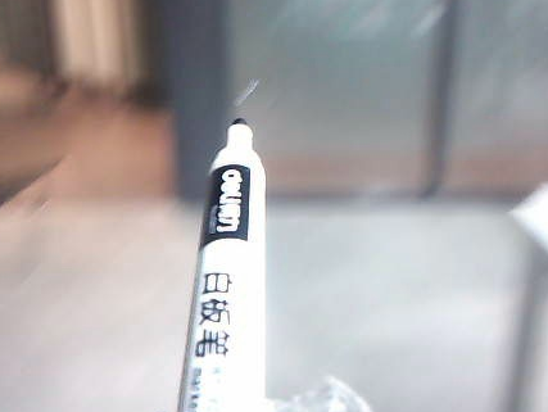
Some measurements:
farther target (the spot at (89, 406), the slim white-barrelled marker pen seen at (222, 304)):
The spot at (89, 406)
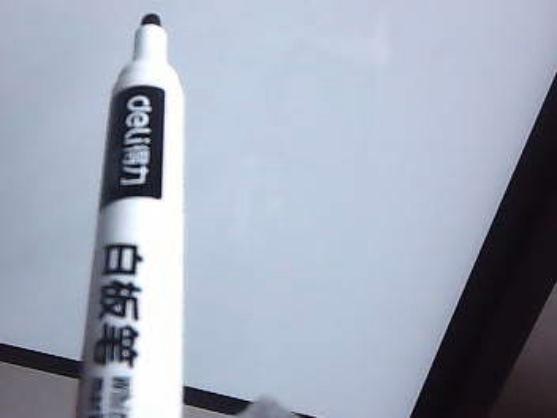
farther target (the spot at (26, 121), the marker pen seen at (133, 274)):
The spot at (26, 121)
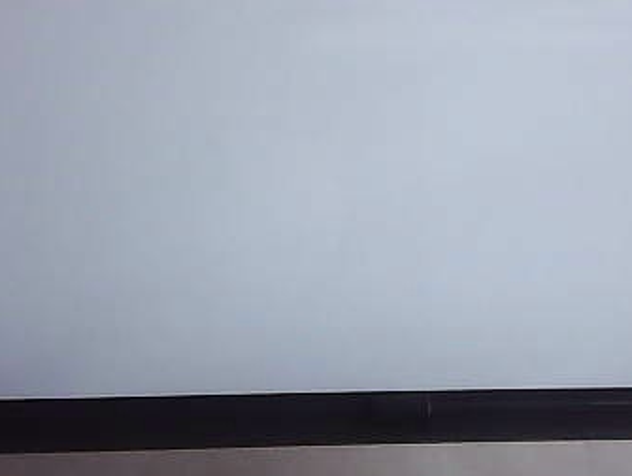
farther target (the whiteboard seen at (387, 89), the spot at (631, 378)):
The spot at (631, 378)
